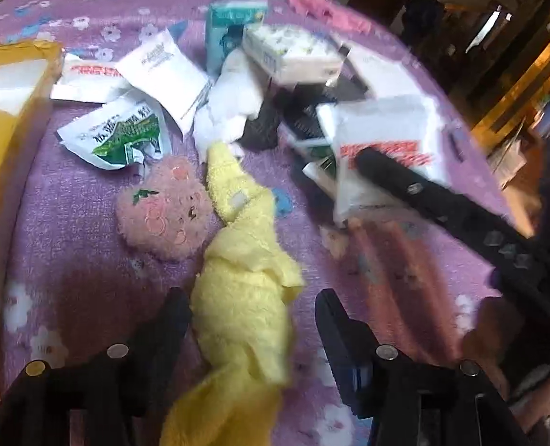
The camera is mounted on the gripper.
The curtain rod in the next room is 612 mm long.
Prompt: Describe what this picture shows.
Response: Black gripper fingers reach over a cluttered surface with a flowered purple covering, where a yellow cloth, a fuzzy pink item, several packets and other small items are lying.

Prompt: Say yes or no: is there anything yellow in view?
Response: Yes, there is something yellow in view.

Prompt: Which is nearer in depth, the surface at (89, 231) or the surface at (80, 77)?
Response: The surface at (89, 231) is the nearer one.

Prompt: Let me know whether the tabletop near (89, 279) is farther from the camera than 90 mm.
Response: Yep

Prompt: For the log: distance between the limp yellow towel near (242, 270) and the tabletop near (89, 279)? A rough figure will do.
Response: Straight line: 81 mm.

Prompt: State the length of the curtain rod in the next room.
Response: The curtain rod in the next room is 612 mm long.

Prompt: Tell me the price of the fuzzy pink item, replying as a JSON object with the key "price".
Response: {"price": "can't tell from the photo"}

